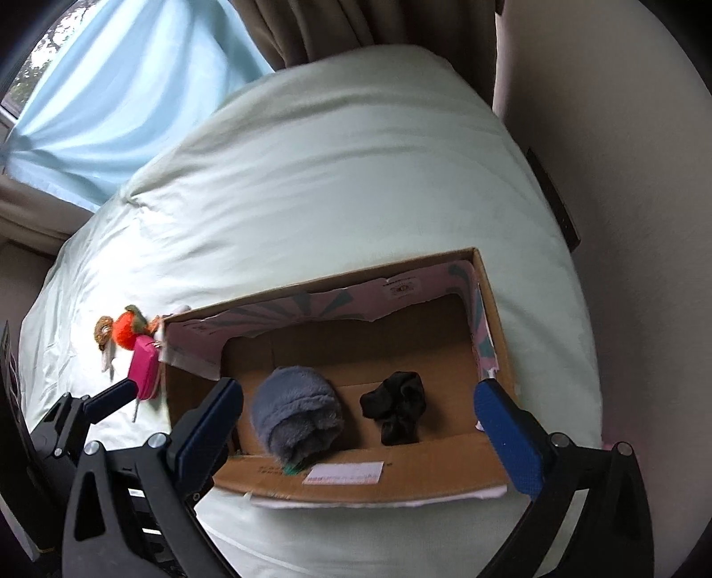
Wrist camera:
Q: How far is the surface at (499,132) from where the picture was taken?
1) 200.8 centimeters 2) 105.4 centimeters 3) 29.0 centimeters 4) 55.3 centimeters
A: 3)
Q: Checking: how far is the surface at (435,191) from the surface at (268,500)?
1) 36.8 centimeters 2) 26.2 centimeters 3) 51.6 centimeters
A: 1)
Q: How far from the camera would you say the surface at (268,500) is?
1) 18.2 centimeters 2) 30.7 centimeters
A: 1)
